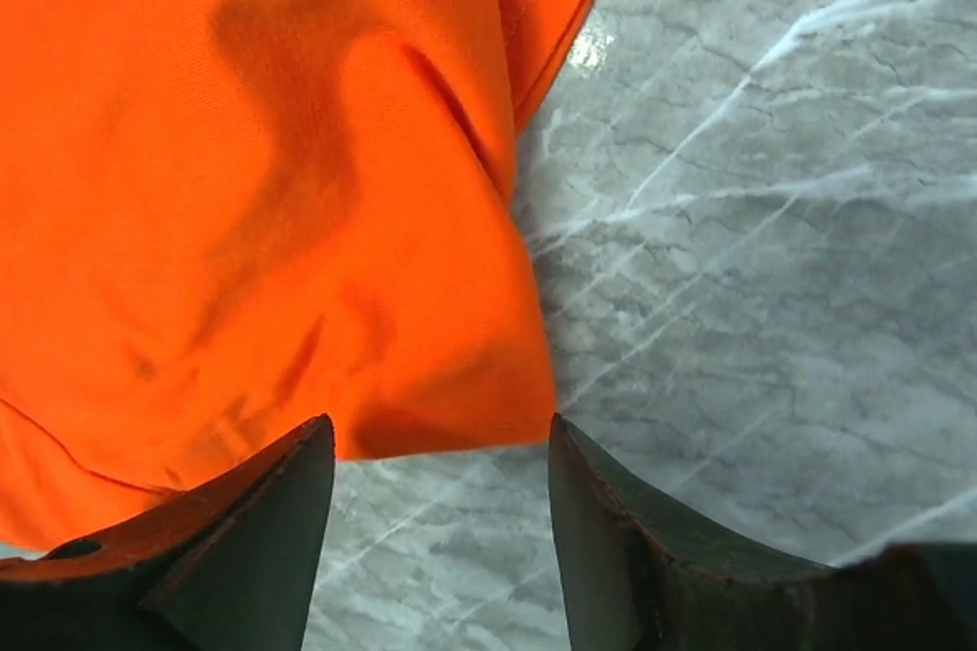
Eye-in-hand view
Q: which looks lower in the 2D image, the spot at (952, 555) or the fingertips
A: the spot at (952, 555)
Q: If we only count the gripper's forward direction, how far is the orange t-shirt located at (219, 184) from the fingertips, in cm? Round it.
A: 5 centimeters
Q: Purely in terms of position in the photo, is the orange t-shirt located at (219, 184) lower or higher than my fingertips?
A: higher
